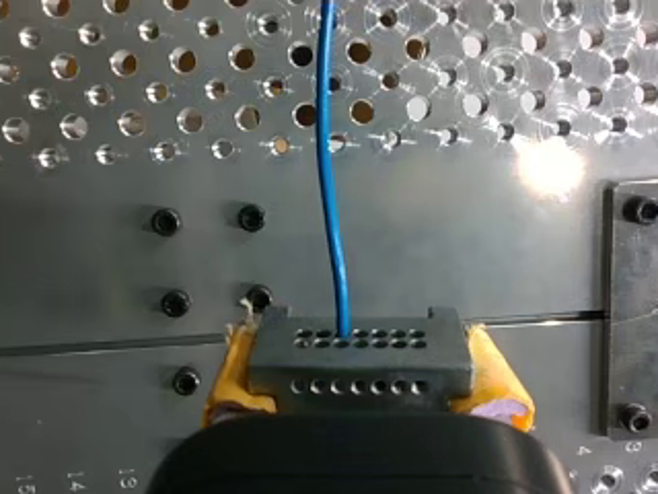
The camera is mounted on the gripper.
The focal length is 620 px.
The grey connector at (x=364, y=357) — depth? 112 mm
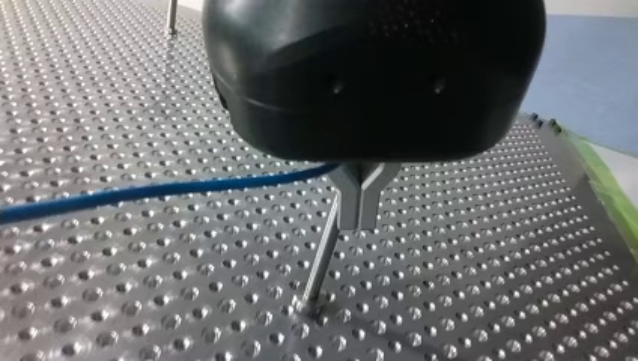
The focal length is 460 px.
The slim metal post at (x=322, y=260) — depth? 232 mm
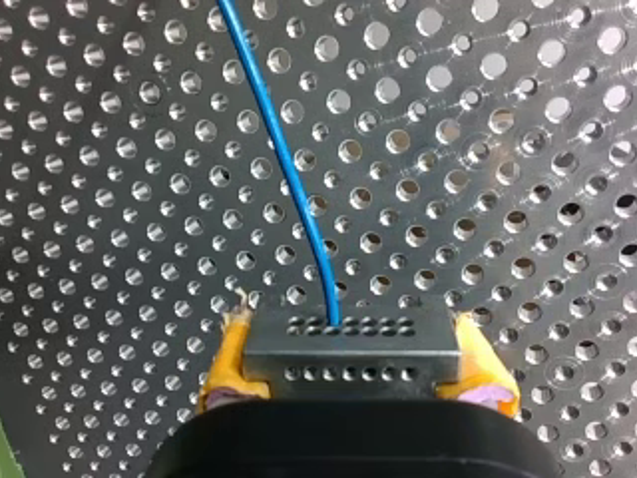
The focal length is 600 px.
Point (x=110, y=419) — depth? 333 mm
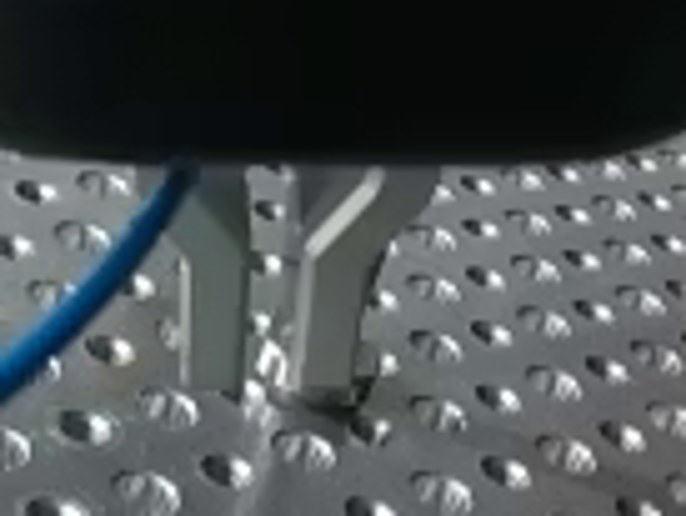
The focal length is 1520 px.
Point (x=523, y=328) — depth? 264 mm
